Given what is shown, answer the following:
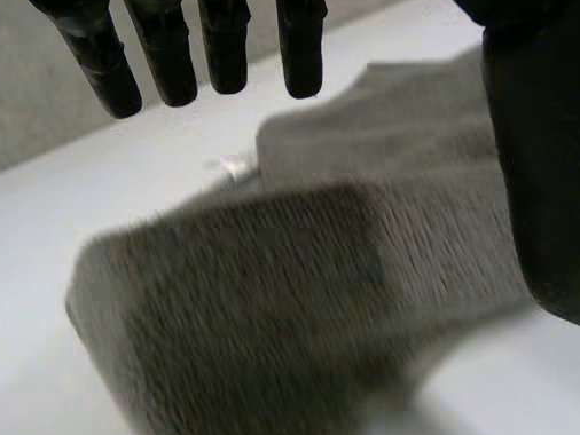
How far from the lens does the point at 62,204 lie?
1.782ft

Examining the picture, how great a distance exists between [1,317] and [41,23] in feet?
1.51

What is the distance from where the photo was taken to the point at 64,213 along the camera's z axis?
0.52 m

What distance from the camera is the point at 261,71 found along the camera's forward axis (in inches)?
29.77

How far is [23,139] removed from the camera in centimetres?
70.2

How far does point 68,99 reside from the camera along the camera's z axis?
0.71 m

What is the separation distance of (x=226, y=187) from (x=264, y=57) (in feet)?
1.35

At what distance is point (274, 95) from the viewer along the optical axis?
66.4cm

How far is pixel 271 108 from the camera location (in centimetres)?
62.5

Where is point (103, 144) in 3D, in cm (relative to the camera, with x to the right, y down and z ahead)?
(-27.2, -10.6, 67.5)

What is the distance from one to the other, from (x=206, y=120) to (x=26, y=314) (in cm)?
35.6

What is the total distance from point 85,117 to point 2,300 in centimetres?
39.4

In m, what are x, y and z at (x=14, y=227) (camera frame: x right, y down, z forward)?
(-0.314, 0.011, 0.526)

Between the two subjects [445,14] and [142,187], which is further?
[445,14]

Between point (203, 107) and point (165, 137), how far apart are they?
0.298 feet

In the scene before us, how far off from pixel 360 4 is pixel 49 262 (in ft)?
2.31

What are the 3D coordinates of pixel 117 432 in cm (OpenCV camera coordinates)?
(-10.5, 13.2, 27.5)

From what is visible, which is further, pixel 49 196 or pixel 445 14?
pixel 445 14

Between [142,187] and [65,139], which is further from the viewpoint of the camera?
[65,139]

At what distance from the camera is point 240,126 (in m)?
0.60

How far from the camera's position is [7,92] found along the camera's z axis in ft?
2.21
